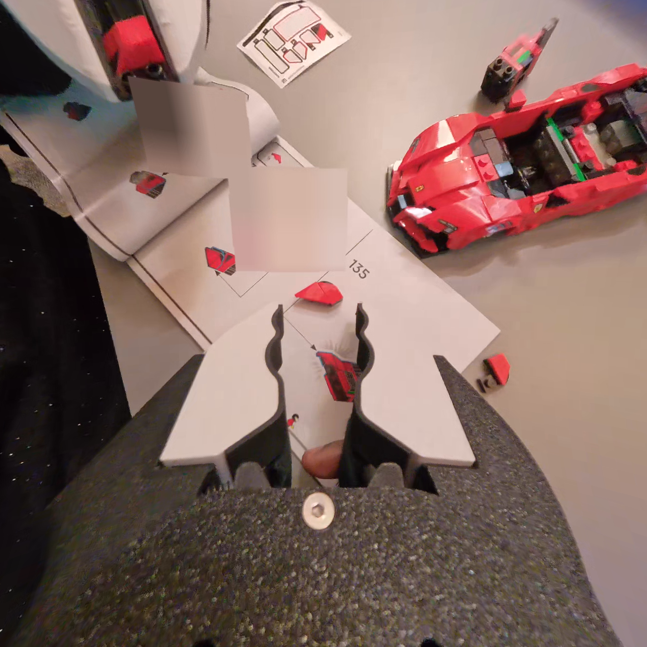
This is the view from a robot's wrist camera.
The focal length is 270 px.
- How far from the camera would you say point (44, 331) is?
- Roughly 15.9 centimeters.
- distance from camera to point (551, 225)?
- Roughly 16.2 centimeters.
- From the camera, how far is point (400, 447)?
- Roughly 6.5 centimeters.
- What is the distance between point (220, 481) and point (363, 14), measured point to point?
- Roughly 30.1 centimeters.
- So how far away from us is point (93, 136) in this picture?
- Roughly 18.2 centimeters.
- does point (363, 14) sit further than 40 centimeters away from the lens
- No.
